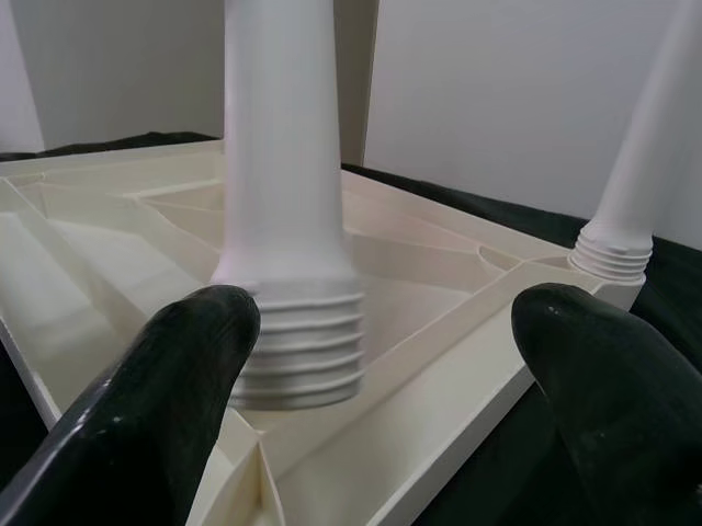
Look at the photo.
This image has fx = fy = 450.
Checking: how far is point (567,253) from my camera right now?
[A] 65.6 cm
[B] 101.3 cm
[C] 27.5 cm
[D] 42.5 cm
C

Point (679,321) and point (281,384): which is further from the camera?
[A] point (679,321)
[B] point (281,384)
A

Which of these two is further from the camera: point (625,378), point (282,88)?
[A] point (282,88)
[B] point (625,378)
A

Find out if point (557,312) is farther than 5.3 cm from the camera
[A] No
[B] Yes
B

